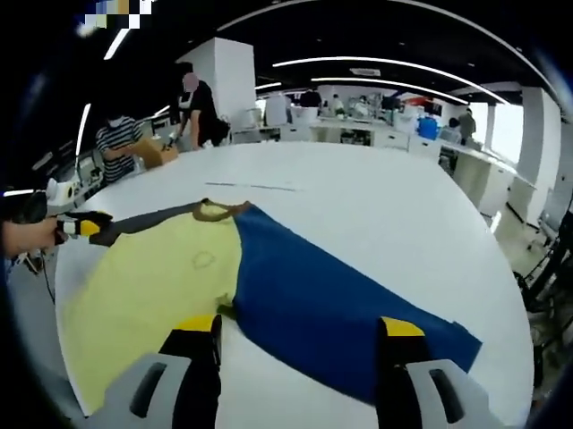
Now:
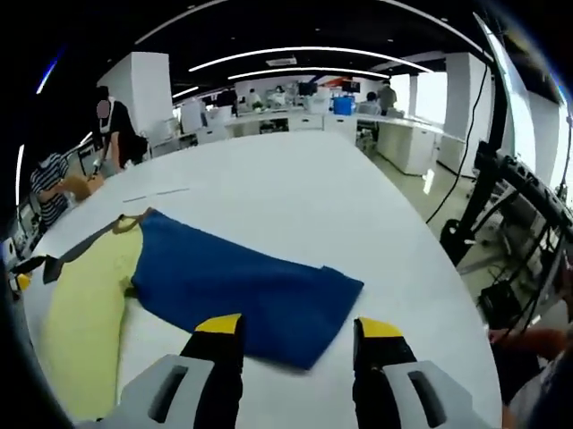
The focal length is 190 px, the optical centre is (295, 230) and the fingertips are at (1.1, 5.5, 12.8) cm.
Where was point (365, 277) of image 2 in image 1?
[479, 336]
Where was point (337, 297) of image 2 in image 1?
[459, 354]
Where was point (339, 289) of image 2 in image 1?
[465, 346]
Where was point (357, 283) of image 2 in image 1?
[477, 342]
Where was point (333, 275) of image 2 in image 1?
[462, 332]
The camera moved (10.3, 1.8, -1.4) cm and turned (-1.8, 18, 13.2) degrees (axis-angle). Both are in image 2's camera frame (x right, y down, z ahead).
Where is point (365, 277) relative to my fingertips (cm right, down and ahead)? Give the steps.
In image 1: (479, 336)
Lens distortion: too large to triangulate
Depth by eye ≈ 18.0 cm
Right of the camera ≈ 7.1 cm
Down from the camera ≈ 4.7 cm
From the fingertips = (right, down, depth) - fingertips = (7.1, 4.7, 18.0) - (1.1, 5.5, 12.8) = (6.0, -0.8, 5.2) cm
Would the fingertips close on that exact spot? no
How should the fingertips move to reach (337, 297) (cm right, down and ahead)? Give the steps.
In image 1: (459, 354)
Lens distortion: too large to triangulate
Depth by eye ≈ 15.8 cm
Right of the camera ≈ 3.7 cm
Down from the camera ≈ 5.9 cm
From the fingertips = (right, down, depth) - fingertips = (3.7, 5.9, 15.8) - (1.1, 5.5, 12.8) = (2.6, 0.4, 3.0) cm
Would the fingertips close on that exact spot? no
